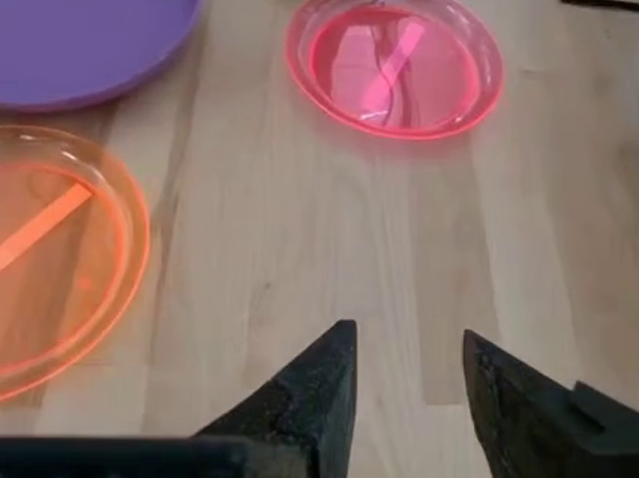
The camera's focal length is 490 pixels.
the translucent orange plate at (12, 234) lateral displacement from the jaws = left by 19.8 centimetres
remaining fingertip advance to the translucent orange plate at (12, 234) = 15.1 centimetres
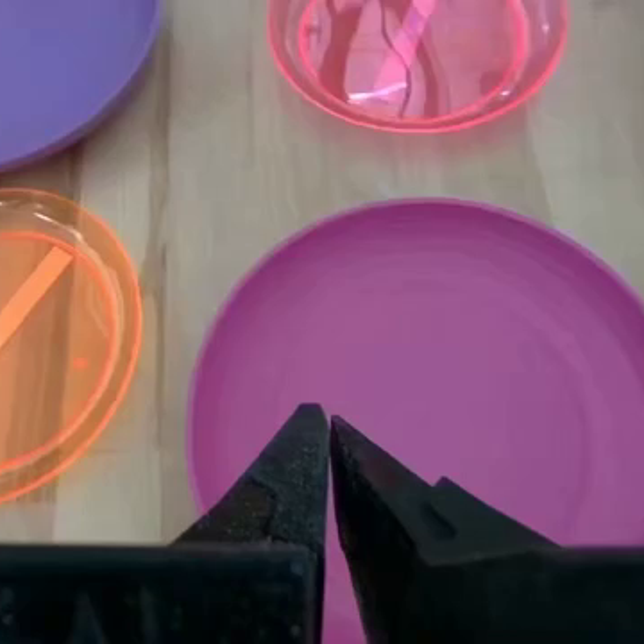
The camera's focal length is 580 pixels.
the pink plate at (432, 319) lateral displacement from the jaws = right by 6.3 centimetres
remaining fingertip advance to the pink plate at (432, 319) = 14.6 centimetres
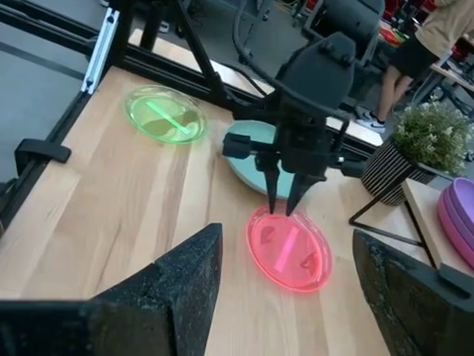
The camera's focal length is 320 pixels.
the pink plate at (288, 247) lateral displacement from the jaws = right by 4.5 centimetres
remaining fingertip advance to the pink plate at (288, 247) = 35.1 centimetres
